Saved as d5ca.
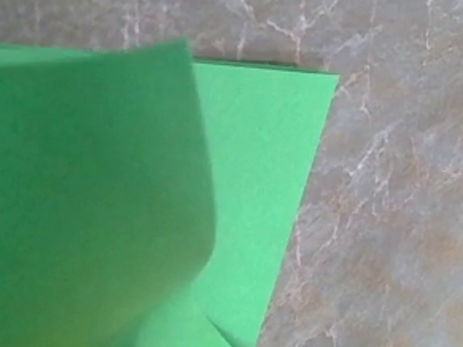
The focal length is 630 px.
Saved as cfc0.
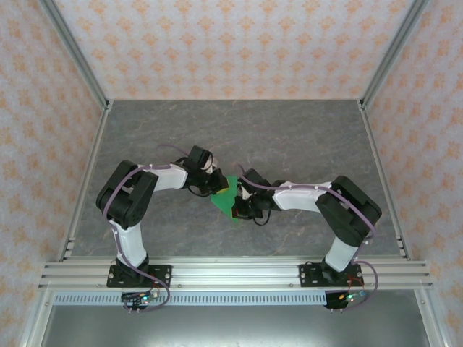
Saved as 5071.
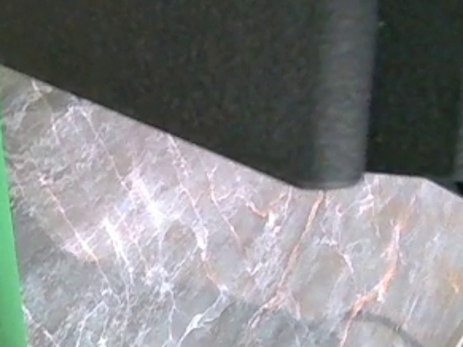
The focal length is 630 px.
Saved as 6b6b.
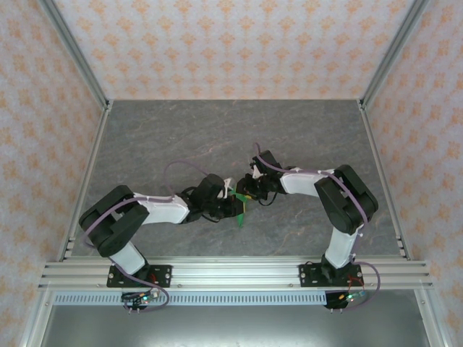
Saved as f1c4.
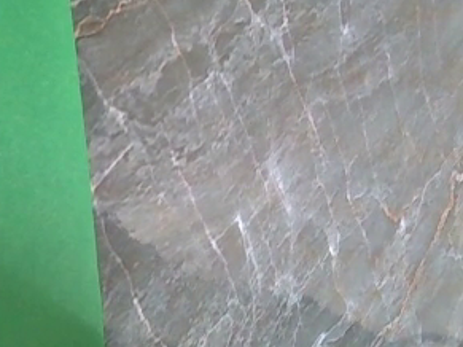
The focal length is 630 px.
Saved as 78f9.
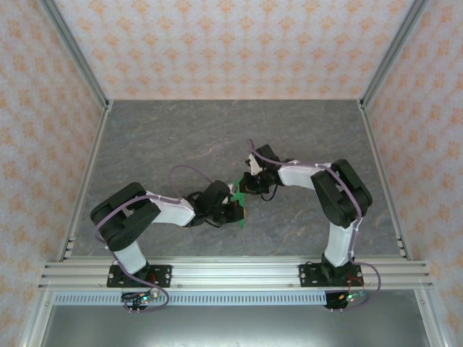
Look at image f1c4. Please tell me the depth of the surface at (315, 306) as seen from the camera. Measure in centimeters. 14.0 centimeters.
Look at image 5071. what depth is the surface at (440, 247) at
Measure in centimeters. 34.7 centimeters.
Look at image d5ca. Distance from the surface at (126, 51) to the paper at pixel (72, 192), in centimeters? 1.7 centimeters.
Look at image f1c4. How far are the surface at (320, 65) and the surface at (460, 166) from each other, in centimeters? 8.8 centimeters.
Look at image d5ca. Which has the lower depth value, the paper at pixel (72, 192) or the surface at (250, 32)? The paper at pixel (72, 192).
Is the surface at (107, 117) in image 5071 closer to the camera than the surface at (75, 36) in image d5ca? Nope.
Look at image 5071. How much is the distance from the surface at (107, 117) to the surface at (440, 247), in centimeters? 25.8 centimeters.
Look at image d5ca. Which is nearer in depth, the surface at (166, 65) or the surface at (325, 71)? The surface at (166, 65).
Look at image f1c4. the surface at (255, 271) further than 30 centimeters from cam Nope.
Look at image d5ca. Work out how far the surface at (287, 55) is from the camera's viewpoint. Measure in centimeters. 9.9 centimeters.
